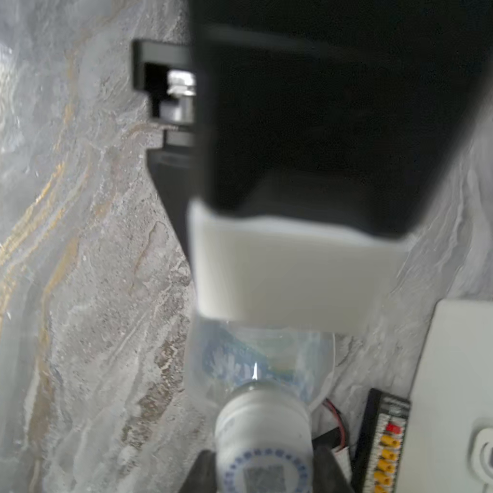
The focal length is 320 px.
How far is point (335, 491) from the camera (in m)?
0.078
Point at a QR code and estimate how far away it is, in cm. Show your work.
Position in the image: (263, 477)
Opposite edges: (244, 482), (284, 478)
Size in pixels = sqrt((284 - 244)**2 + (482 - 478)**2) = 40 px
True size ~ 1.1 cm
Depth = focal length * true size / size in pixels = 320 * 1.1 / 40 = 8.8 cm
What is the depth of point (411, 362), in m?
0.451
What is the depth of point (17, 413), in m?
0.262
